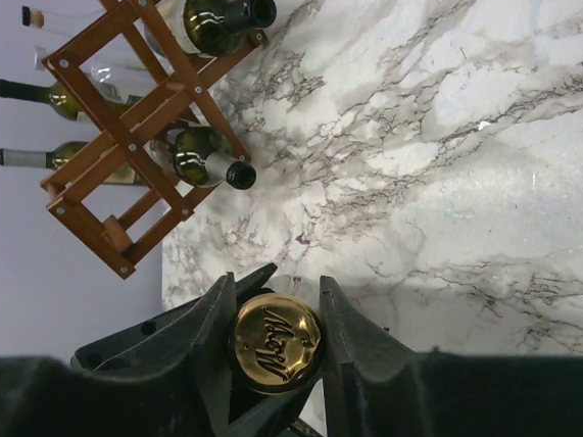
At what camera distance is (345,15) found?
39.8 cm

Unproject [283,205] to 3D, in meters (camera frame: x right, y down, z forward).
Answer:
(-0.010, -0.015, 0.489)

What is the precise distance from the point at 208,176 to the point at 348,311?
0.38m

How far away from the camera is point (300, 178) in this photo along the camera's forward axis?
0.46 meters

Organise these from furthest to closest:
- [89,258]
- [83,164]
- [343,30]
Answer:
[89,258] → [83,164] → [343,30]

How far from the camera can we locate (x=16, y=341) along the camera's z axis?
77.1 centimetres

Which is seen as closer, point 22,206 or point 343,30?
point 343,30

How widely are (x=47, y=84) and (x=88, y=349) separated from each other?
754 millimetres

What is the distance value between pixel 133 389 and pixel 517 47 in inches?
11.91

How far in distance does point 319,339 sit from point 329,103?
0.35m

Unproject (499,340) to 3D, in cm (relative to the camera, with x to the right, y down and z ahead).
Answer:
(14.3, 8.4, 26.7)

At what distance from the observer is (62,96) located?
2.248ft

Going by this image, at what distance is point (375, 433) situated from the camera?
0.04 m

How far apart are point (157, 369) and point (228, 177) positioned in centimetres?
34.0

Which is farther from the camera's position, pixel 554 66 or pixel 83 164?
pixel 83 164

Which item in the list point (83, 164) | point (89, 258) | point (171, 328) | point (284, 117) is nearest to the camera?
point (171, 328)

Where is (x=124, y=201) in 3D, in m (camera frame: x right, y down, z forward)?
(-0.359, -0.036, 0.864)

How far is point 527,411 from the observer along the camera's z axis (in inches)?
1.17

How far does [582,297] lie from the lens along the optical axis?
0.745 ft

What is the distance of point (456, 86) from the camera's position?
29.7 centimetres

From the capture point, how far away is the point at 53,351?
2.641 feet

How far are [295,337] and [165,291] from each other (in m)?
0.82

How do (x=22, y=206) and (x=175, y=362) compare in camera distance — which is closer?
(x=175, y=362)
